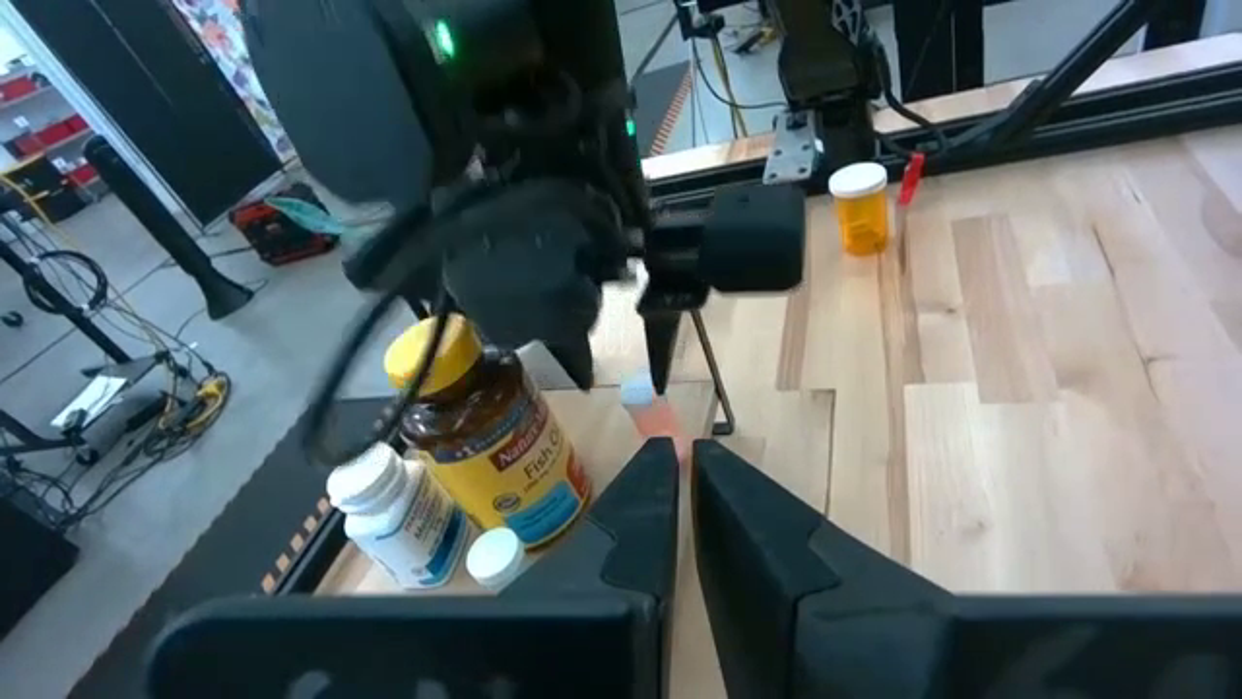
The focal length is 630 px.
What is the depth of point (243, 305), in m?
3.566
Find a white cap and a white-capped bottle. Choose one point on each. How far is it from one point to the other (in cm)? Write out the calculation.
White cap: at (497, 552), depth: about 29.4 cm
White-capped bottle: at (408, 525), depth: about 34.2 cm
Gap across the image: about 5.9 cm
Depth gap = 34.2 - 29.4 = 4.8 cm
Distance = sqrt(gap across the image^2 + depth gap^2) = sqrt(5.9^2 + 4.8^2) = 7.6 cm
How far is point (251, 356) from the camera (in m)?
3.023
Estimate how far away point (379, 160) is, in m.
0.181
